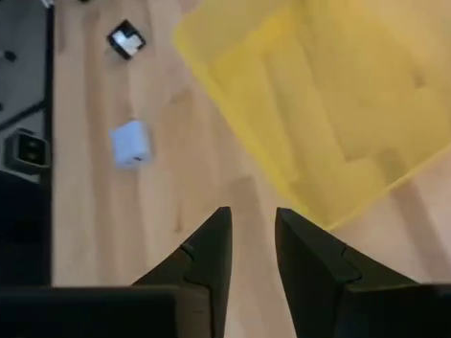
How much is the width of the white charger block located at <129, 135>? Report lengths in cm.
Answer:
I'd say 4.1 centimetres.
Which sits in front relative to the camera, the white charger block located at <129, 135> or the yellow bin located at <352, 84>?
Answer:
The yellow bin, by the look of it.
